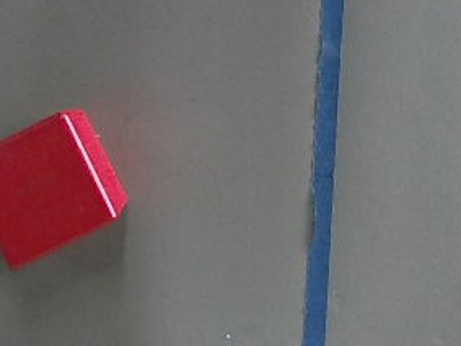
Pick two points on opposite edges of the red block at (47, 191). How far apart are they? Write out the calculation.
Actual size: about 4.9 cm
Edges: (18, 132), (72, 240)
Size in the image = sqrt((72 - 18)^2 + (240 - 132)^2) = 121 px
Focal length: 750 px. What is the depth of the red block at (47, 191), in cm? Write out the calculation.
Depth = focal length * actual size / size in the image = 750 * 4.9 / 121 = 30.4 cm
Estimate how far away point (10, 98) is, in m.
0.354
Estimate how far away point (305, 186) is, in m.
0.347
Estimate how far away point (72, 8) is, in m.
0.352
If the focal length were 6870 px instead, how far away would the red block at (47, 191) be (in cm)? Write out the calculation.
Depth = focal length * actual size / size in the image = 6870 * 4.9 / 121 = 278.2 cm
